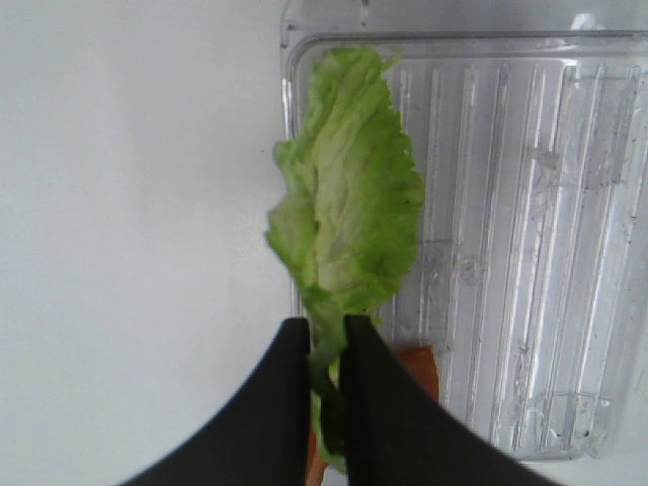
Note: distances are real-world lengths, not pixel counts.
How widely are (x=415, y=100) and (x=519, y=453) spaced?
0.16m

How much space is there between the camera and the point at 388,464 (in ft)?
0.21

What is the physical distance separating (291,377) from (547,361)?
157 millimetres

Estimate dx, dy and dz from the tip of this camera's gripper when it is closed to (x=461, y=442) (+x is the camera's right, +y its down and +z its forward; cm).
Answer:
(1.9, -0.1, -5.2)

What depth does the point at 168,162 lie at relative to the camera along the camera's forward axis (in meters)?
0.18

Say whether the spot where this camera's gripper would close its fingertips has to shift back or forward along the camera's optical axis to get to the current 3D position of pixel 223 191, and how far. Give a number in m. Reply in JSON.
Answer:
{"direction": "forward", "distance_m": 0.061}

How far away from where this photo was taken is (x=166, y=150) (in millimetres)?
176

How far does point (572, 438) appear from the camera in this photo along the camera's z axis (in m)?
0.22

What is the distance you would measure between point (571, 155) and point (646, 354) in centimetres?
9.5

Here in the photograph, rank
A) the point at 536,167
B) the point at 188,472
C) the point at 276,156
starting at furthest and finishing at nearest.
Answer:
the point at 536,167, the point at 276,156, the point at 188,472

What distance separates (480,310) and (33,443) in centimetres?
19.5

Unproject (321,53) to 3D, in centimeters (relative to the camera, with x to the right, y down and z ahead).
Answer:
(0.0, -5.6, 16.7)

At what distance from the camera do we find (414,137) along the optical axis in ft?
0.58

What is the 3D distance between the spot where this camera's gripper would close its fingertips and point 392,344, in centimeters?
9.0

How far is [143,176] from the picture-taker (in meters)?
0.18

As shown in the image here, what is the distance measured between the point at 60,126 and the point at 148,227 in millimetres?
45

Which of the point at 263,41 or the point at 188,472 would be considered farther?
the point at 263,41

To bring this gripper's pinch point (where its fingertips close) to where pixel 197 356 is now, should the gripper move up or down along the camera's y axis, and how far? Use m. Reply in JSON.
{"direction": "down", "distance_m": 0.023}

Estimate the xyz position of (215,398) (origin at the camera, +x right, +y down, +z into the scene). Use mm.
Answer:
(-45, 74, 209)

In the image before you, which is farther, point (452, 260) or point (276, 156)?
point (452, 260)

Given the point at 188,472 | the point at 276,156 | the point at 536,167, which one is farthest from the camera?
the point at 536,167

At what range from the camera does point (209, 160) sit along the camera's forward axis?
0.18 metres

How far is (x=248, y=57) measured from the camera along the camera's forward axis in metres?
0.17

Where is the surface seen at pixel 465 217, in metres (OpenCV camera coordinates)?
(0.054, -0.001, 0.188)

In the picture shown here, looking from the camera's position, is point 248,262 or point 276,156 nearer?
point 276,156

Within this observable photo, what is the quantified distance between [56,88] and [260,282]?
3.84 inches

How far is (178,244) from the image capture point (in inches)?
7.38
